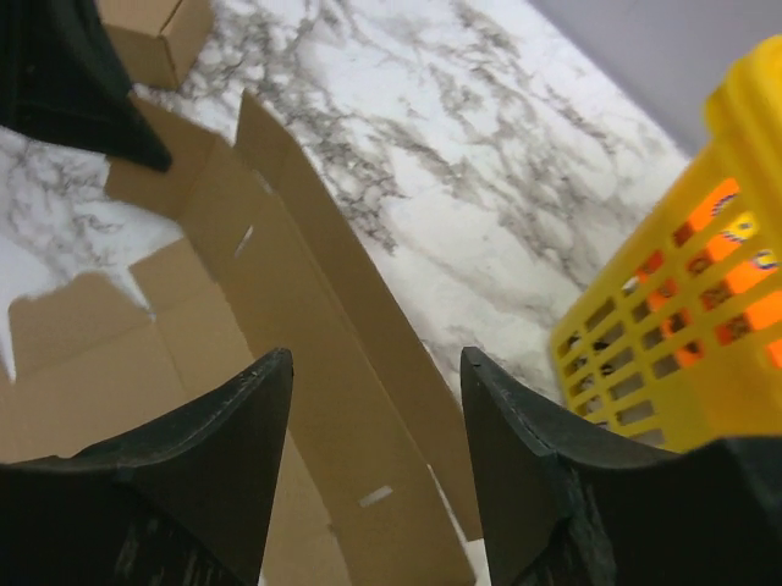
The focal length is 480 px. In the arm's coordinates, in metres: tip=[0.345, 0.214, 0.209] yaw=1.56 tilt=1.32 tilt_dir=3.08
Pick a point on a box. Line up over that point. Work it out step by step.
Box: at (159, 36)
Spot straight below the gripper: (342, 435)
Error right in the picture ≈ -0.153 m
Error up in the picture ≈ 0.296 m
Picture right, in the arm's axes = (cos(yaw), sin(yaw)) = (cos(1.56), sin(1.56)) = (0.011, 1.000)
Picture up, in the arm's axes = (-sin(yaw), cos(yaw)) = (-1.000, 0.011)
Move = error right × picture right + error up × picture up = -0.153 × (0.011, 1.000) + 0.296 × (-1.000, 0.011) = (-0.298, -0.150) m
Target = tip + move = (0.345, 0.214) + (-0.298, -0.150) = (0.047, 0.064) m
Distance to move = √((-0.298)² + (-0.150)²) = 0.334 m
Lined up already (within 0.02 m)? 0.334 ≥ 0.02, so no
